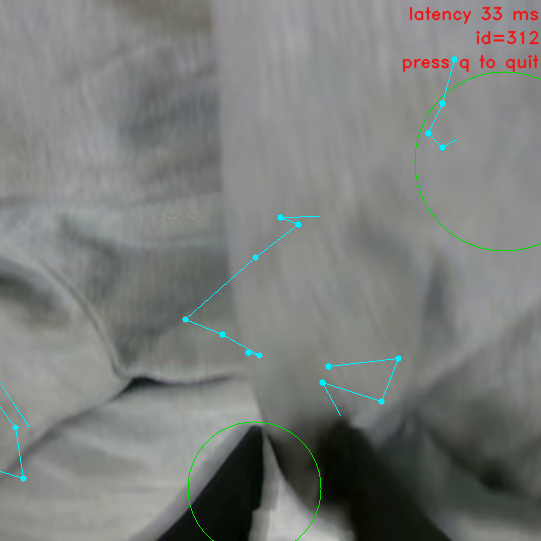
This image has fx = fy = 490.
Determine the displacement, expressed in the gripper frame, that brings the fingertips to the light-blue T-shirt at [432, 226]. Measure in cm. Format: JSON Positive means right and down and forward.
{"right_cm": 3.6, "down_cm": -2.4, "forward_cm": 6.1}
